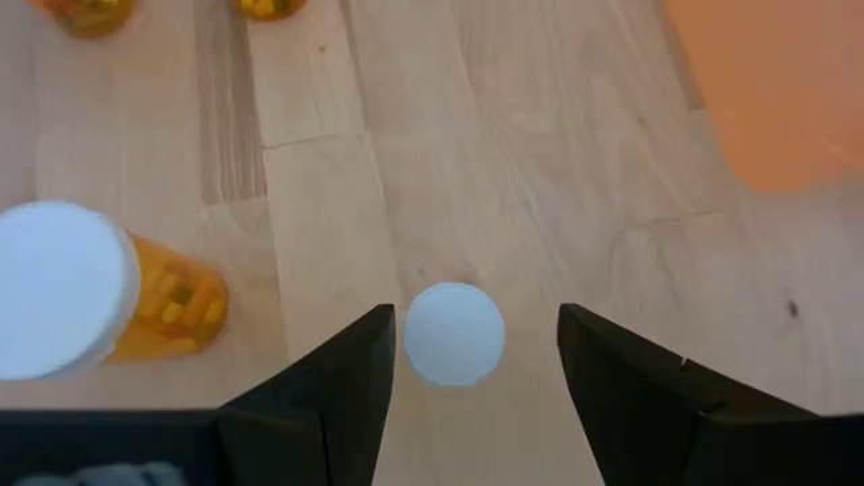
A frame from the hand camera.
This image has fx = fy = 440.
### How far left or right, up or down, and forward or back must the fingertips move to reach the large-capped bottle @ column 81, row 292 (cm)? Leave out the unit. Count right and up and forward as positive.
(-9.8, +0.7, +0.1)

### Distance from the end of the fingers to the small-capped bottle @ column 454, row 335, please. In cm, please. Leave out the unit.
0.7

